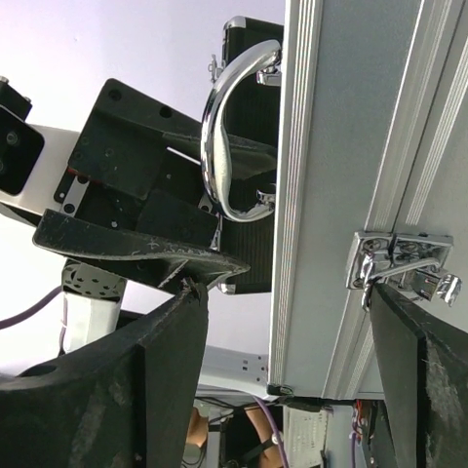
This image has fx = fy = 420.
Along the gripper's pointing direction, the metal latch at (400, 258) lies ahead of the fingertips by 0.013 m.
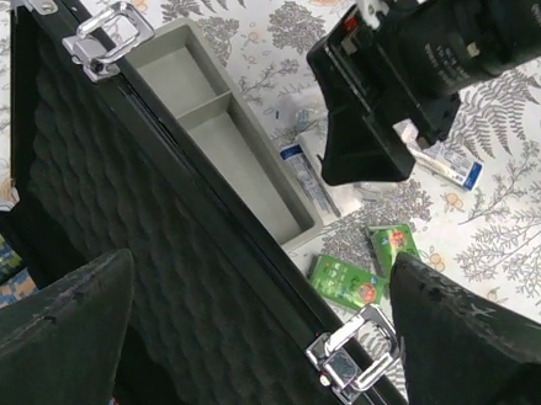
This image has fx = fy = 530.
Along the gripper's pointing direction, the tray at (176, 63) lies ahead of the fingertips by 0.341 m.
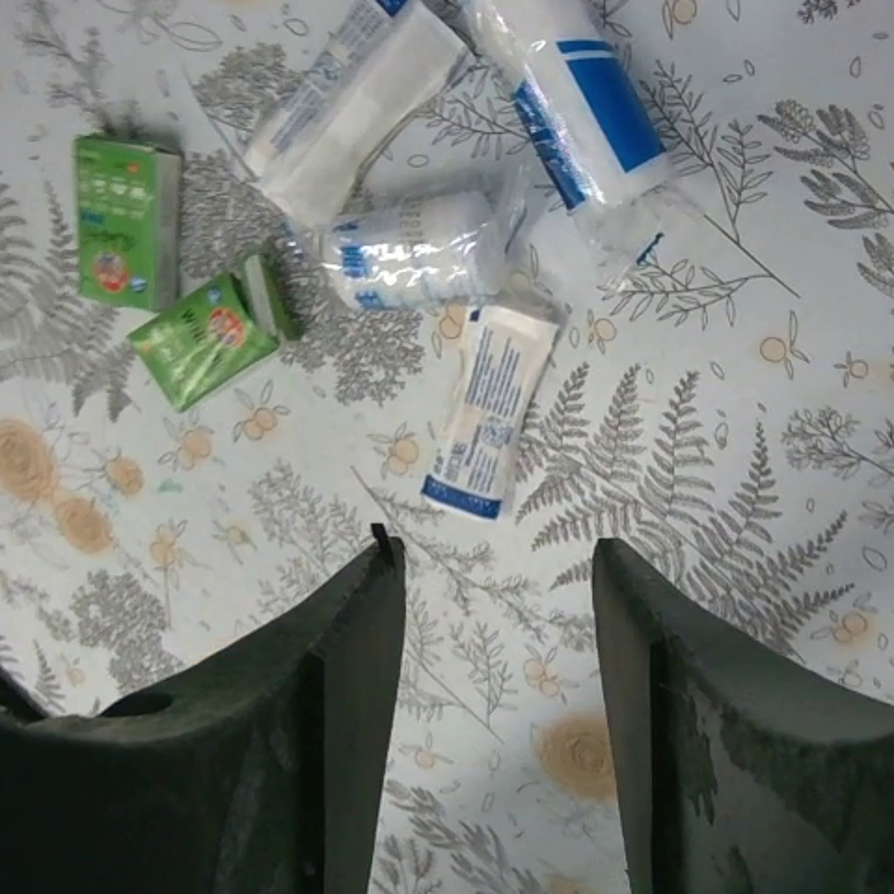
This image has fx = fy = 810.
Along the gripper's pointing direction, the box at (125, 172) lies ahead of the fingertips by 0.178 m.
